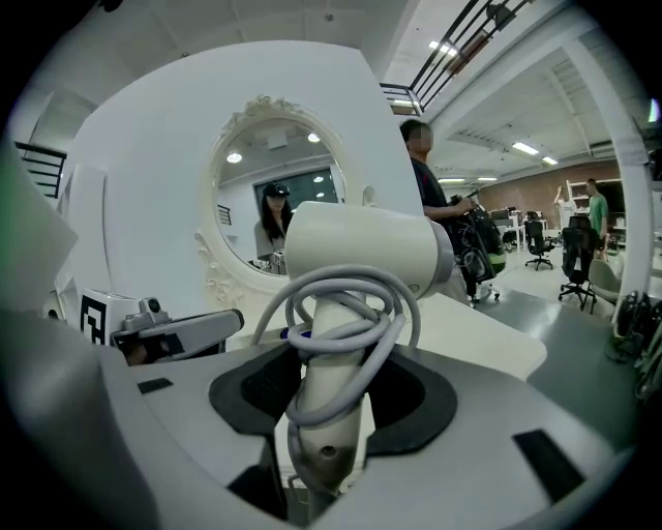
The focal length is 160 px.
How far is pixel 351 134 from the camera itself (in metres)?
0.44

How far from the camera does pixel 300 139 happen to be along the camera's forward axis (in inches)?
18.53

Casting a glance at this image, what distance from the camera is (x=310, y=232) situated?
0.343 ft

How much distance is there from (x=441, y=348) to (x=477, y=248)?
69.1 cm

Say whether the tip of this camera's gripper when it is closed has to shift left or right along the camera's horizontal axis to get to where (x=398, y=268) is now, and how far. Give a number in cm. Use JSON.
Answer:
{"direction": "right", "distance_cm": 5.2}

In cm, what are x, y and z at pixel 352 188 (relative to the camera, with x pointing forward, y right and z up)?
(46.0, 5.8, 23.3)

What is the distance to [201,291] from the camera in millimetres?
455

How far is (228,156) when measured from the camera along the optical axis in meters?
0.43

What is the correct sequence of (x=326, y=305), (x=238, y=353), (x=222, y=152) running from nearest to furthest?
1. (x=238, y=353)
2. (x=326, y=305)
3. (x=222, y=152)

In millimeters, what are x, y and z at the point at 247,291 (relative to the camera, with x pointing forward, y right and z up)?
(476, -286, -94)

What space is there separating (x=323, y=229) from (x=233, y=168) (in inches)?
23.66

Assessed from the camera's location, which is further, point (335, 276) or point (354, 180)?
point (354, 180)

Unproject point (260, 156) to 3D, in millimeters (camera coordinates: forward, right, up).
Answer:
(479, -272, 392)

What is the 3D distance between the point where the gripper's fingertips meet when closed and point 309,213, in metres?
0.09

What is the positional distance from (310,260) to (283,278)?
0.41m

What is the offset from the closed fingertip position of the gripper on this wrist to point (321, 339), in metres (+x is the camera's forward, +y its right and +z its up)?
(-0.020, 0.000, 0.008)

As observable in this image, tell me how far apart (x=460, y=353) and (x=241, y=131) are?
2.976ft

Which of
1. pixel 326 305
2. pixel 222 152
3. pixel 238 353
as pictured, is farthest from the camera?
pixel 222 152

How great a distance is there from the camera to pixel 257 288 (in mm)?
471

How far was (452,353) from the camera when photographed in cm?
25.3

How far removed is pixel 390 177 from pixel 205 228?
65.9 centimetres

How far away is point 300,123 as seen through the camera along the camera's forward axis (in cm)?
43.1

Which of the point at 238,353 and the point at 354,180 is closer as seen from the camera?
the point at 238,353

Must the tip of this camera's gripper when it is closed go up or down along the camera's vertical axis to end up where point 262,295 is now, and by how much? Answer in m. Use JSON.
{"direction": "down", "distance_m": 0.053}

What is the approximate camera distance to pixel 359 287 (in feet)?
0.32

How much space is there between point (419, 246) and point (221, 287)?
575mm

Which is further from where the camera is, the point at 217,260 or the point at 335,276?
the point at 217,260
